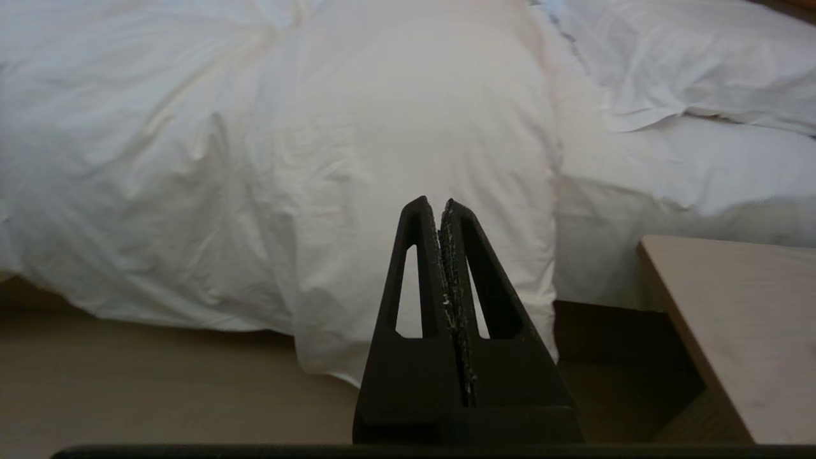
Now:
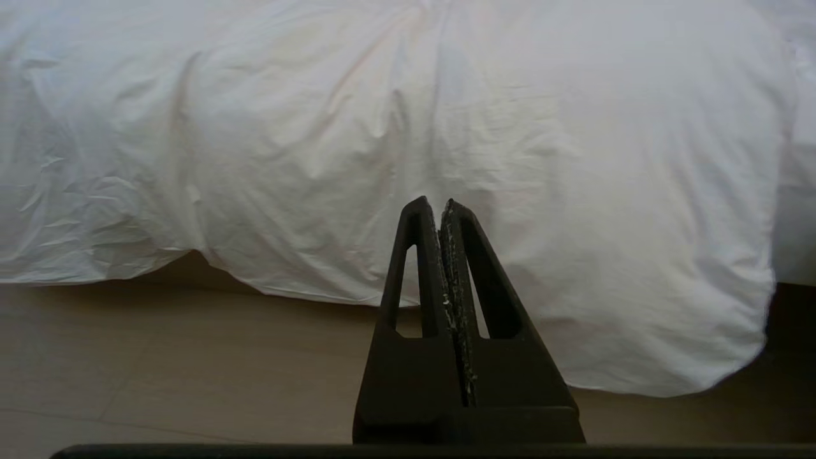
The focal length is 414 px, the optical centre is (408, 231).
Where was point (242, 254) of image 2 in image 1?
[68, 275]
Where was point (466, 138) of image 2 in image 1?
[272, 162]
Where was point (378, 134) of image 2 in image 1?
[198, 156]
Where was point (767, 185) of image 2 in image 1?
[539, 215]
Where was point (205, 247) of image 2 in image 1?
[24, 268]
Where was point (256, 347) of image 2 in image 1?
[110, 375]
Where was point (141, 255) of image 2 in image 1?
out of view
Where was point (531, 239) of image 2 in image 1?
[330, 263]
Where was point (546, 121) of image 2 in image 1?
[343, 149]
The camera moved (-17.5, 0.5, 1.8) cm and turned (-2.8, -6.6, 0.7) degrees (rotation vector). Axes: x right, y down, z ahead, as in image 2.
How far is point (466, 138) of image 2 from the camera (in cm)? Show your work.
In image 1: (272, 162)
Lens distortion: small
Corrected for the turn = (272, 162) rotated by (2.8, 6.6, -0.7) degrees = (321, 145)
Disparity in x = 321 - 466 = -145 px
Pixels from centre = 321 - 408 = -87 px
Depth = (focal length * move right - pixels from centre * move ahead) / disparity = (414 * (-17.5) - (-87) * 1.8) / (-145) = (-7245 - (-156.6)) / (-145) = -7088.4 / (-145) = 48.9 cm
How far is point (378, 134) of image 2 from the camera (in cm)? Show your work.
In image 1: (198, 156)
Lens distortion: small
Corrected for the turn = (198, 156) rotated by (2.8, 6.6, -0.7) degrees = (252, 141)
Disparity in x = 252 - 378 = -126 px
Pixels from centre = 252 - 408 = -156 px
Depth = (focal length * move right - pixels from centre * move ahead) / disparity = (414 * (-17.5) - (-156) * 1.8) / (-126) = (-7245 - (-280.8)) / (-126) = -6964.2 / (-126) = 55.3 cm
